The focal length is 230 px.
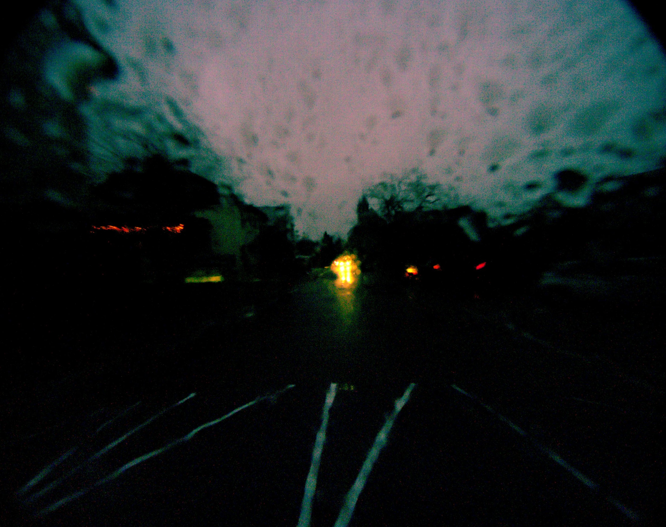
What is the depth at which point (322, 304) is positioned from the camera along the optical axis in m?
9.37

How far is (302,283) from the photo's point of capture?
17430 mm

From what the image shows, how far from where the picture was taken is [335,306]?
8.77 m

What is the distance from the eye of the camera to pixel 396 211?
2873cm

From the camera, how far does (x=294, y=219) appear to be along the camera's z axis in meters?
26.8

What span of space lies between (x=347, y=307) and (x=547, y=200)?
118 feet

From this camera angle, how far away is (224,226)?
61.3ft

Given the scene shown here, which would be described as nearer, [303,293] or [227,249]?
[303,293]

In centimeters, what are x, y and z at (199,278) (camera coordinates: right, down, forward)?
(-865, 77, 1502)

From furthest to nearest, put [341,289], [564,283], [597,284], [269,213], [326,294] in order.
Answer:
[269,213] > [341,289] > [326,294] > [564,283] > [597,284]

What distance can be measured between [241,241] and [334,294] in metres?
11.9

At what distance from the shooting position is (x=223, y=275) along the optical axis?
1581cm

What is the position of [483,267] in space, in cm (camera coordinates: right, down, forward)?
(1040, 7, 1631)

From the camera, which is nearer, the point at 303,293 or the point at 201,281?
the point at 303,293

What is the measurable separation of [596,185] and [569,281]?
29625 mm

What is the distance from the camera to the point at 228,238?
740 inches

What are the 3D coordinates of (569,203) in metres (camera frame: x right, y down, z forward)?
(27.17, -7.23, 27.04)

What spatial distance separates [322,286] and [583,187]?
3306 cm

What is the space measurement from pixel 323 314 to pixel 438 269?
9390 mm

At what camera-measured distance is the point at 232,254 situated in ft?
62.0

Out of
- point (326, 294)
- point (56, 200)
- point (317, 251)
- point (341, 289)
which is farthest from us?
point (317, 251)

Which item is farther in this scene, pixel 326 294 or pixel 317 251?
pixel 317 251

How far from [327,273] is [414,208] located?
14.9m
